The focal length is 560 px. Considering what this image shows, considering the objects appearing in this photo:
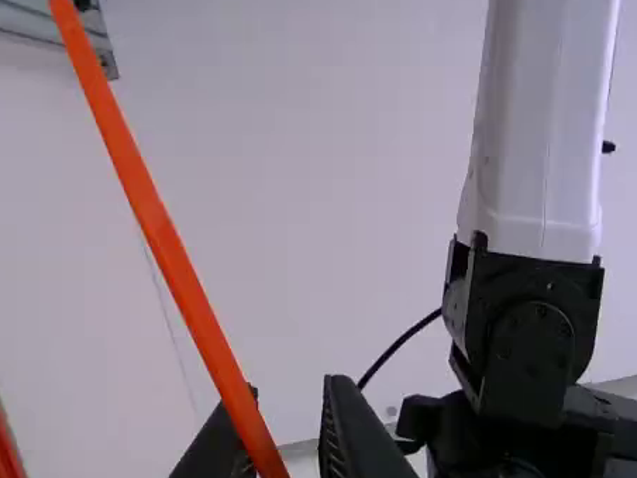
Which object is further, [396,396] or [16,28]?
[396,396]

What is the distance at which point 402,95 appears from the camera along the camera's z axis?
763 millimetres

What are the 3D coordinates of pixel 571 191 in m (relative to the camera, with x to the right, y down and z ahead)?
(0.113, -0.022, 0.251)

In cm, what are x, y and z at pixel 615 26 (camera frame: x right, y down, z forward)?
(13.1, -9.4, 24.5)

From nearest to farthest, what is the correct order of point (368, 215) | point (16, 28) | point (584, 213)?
point (584, 213), point (16, 28), point (368, 215)

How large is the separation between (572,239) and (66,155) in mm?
573

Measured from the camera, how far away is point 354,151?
0.78 m

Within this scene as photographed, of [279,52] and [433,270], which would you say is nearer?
[279,52]

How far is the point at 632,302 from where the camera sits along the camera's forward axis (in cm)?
82.2

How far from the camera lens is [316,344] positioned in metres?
0.85

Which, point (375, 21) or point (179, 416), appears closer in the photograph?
point (375, 21)

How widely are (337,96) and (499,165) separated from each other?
53.6cm

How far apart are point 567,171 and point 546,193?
1.3cm

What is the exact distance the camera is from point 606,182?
0.78 m

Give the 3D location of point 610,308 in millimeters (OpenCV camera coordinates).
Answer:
(422, 99, 825)

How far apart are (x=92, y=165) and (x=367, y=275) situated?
0.41 meters

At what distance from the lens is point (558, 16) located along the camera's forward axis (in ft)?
0.79

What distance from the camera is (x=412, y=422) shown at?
12.14 inches

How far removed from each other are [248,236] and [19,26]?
15.85 inches

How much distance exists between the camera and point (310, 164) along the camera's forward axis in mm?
784

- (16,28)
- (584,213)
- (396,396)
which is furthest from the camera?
(396,396)

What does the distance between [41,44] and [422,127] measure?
497 mm

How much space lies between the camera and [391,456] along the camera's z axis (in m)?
0.07
